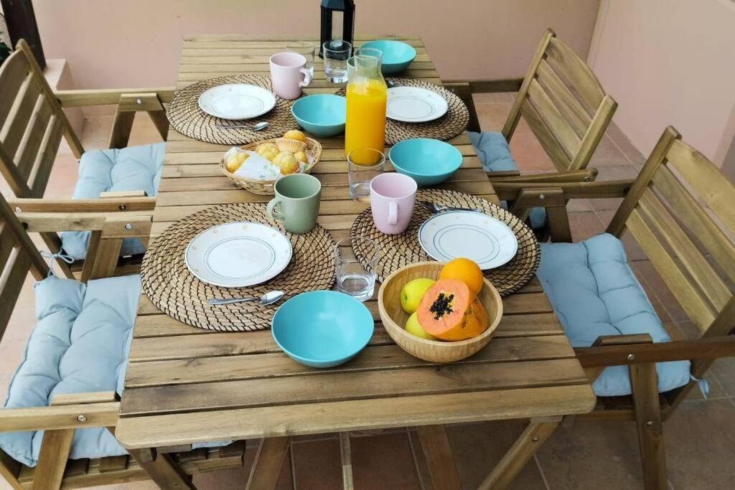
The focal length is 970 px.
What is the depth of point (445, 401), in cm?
158.6
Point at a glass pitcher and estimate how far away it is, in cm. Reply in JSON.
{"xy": [365, 102], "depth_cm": 199.6}
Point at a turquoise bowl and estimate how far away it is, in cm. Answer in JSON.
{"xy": [322, 328], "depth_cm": 167.8}
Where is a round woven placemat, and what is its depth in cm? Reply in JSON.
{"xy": [196, 293], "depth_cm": 173.7}
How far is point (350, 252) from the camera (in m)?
1.845
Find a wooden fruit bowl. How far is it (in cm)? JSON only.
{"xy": [423, 344], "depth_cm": 159.6}
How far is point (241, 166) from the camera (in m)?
2.019
